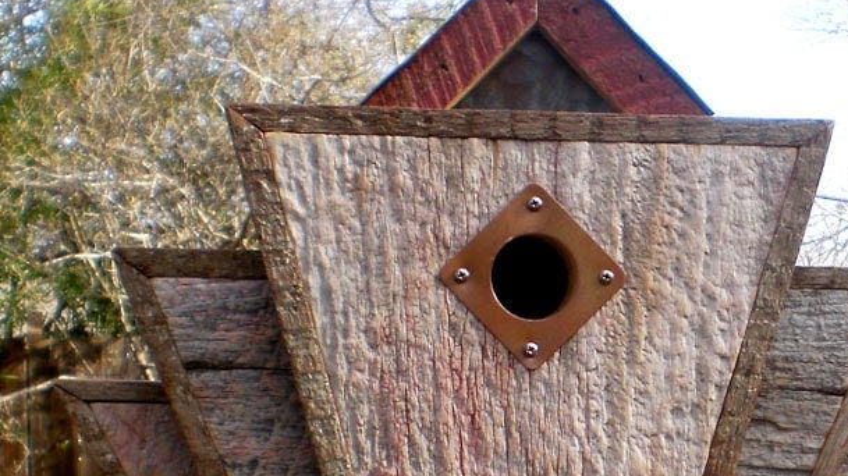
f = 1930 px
[request] how wide would u say the copper diamond plate near (x=574, y=265) is
In millimetres, please.
[reply] About 63 mm
[request] Find the distance between the rough wood edge near (x=323, y=430) and the camera. In millimetres, please.
[reply] About 810 mm
